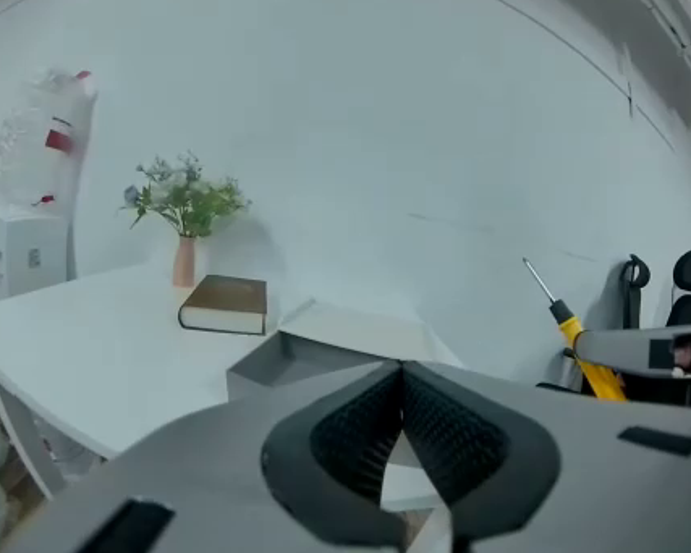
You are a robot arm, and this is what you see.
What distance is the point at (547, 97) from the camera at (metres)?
I'd estimate 0.629 metres.
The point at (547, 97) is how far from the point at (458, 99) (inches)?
I get 18.6 inches.
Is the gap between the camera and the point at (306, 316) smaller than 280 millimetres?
no
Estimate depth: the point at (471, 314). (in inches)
32.1 inches from the camera.
